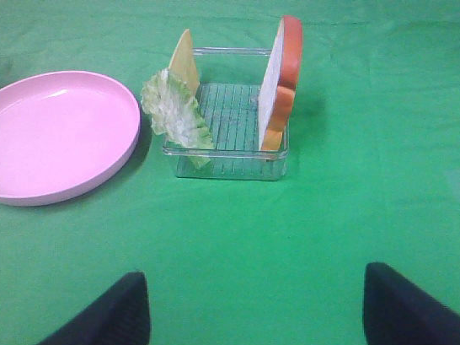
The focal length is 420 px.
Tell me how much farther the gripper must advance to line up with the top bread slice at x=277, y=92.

Approximately 31.8 centimeters.

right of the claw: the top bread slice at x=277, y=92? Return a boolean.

True

